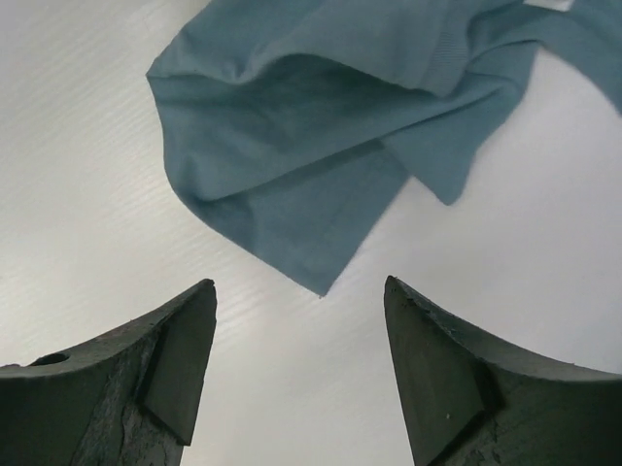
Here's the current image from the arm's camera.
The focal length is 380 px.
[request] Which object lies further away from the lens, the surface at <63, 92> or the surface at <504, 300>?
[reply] That would be the surface at <504, 300>.
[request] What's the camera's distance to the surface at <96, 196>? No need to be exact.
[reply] The depth is 22 cm.
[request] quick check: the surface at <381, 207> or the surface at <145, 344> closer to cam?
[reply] The surface at <145, 344> is closer to the camera.
